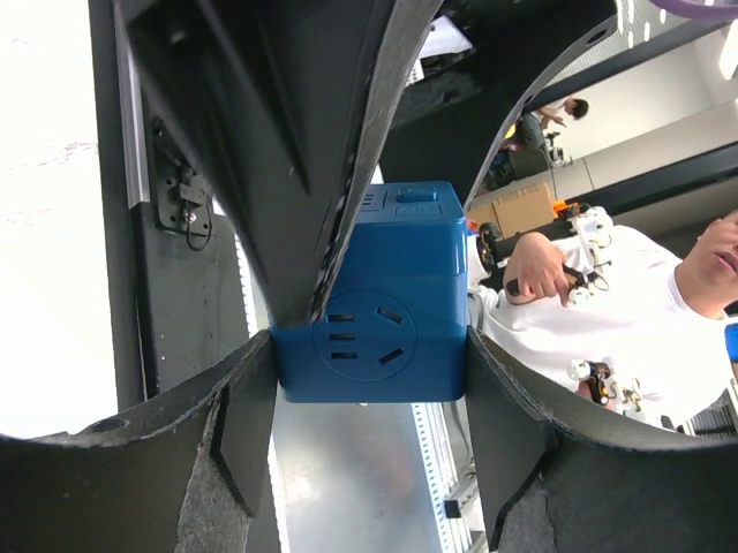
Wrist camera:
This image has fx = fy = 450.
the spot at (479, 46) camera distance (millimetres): 168
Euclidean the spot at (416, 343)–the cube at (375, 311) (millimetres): 15
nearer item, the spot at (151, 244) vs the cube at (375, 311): cube at (375, 311)
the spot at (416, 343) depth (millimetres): 128
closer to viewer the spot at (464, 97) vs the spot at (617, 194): spot at (464, 97)
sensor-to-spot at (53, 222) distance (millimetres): 358
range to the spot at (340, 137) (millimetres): 92
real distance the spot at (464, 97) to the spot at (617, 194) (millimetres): 3980
